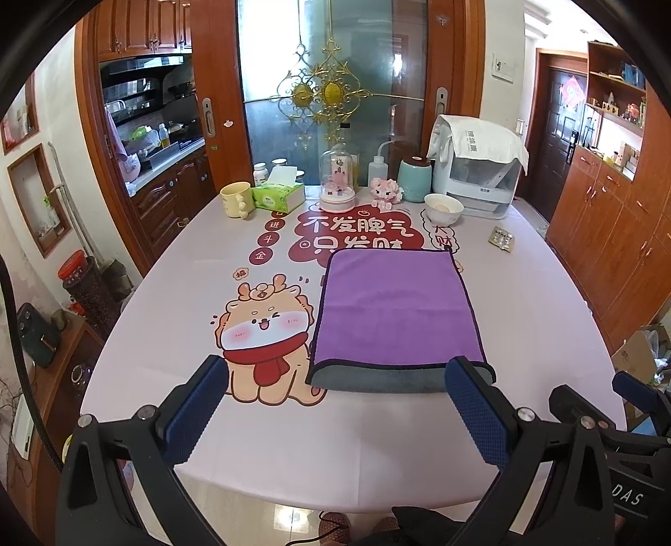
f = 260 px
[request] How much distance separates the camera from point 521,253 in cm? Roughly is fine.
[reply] Point 521,253 sits about 59 cm away.
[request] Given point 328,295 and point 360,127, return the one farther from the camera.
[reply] Point 360,127, by depth.
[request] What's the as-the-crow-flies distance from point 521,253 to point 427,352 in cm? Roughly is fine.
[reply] Estimated: 47 cm.
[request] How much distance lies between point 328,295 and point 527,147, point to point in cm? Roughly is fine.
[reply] Approximately 342 cm.
